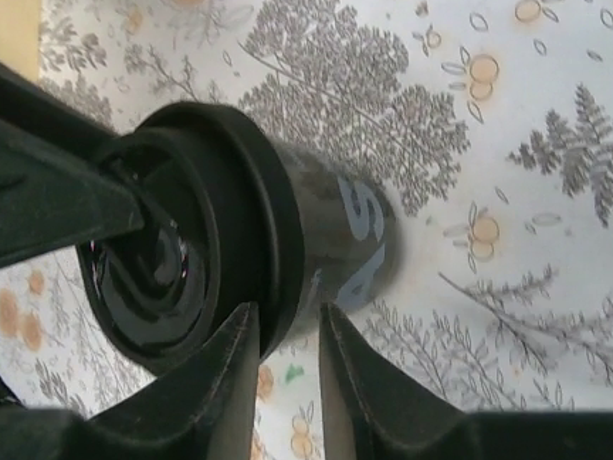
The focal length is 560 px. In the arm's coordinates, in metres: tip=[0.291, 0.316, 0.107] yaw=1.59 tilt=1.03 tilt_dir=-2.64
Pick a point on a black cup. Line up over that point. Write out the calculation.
Black cup: pixel (254, 219)
Going straight down, the gripper lands at: (289, 317)
Error right in the image ~ -0.003 m
Error up in the image ~ 0.026 m
Image right, in the arm's axes = (cos(yaw), sin(yaw)) = (cos(1.59), sin(1.59)) = (-0.019, 1.000)
Image up, in the arm's axes = (-sin(yaw), cos(yaw)) = (-1.000, -0.019)
Move = error right * image right + error up * image up = -0.003 * (-0.019, 1.000) + 0.026 * (-1.000, -0.019) = (-0.026, -0.003) m
New position = tip + move = (0.291, 0.316) + (-0.026, -0.003) = (0.265, 0.313) m
Length of the move = sqrt((-0.026)**2 + (-0.003)**2) = 0.026 m
Already lined up (within 0.02 m)? 0.026 >= 0.02, so no
